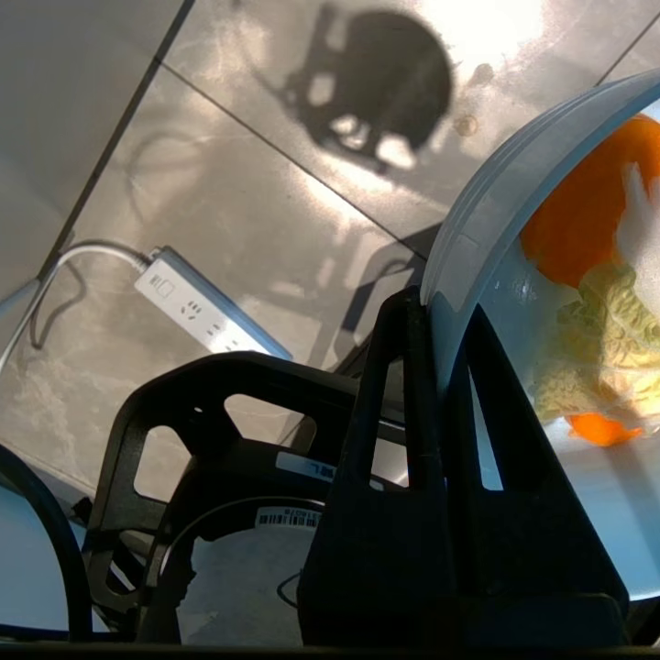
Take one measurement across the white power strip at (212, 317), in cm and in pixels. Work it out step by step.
Real size ≈ 6.2 cm
Endpoints: (195, 337), (229, 299)
Size in pixels = sqrt((229 - 195)^2 + (337 - 299)^2) = 51 px
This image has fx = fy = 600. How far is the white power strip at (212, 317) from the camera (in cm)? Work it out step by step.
Distance from the camera = focal length * real size / size in pixels = 600 * 6.2 / 51 = 72.9 cm
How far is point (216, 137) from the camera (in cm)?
64.8
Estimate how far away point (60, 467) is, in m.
0.875
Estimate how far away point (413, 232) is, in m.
0.692
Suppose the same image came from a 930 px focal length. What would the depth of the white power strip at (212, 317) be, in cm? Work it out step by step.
Distance from the camera = focal length * real size / size in pixels = 930 * 6.2 / 51 = 113.1 cm
